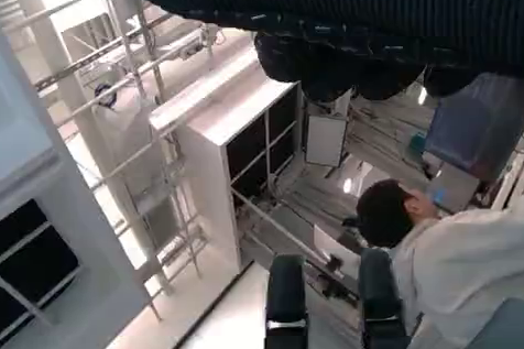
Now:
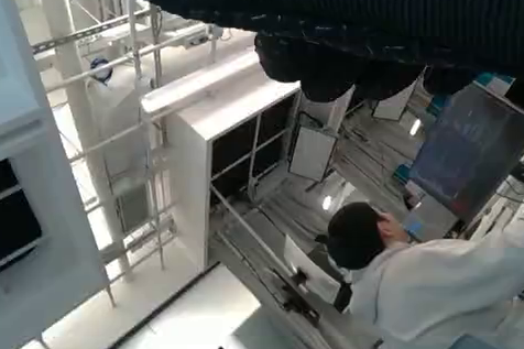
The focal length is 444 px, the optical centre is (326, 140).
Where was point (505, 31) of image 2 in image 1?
on the gripper
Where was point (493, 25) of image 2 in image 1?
on the gripper
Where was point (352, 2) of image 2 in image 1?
on the gripper
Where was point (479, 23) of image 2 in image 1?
on the gripper
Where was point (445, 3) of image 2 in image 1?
on the gripper
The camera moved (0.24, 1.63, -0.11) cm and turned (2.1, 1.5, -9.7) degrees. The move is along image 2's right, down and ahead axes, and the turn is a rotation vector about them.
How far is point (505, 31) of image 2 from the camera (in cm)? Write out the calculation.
In image 1: it moves with the camera, so can't triangulate
Estimated depth ≈ 5.7 cm
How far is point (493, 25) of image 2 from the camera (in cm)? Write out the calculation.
In image 1: it moves with the camera, so can't triangulate
Estimated depth ≈ 5.8 cm
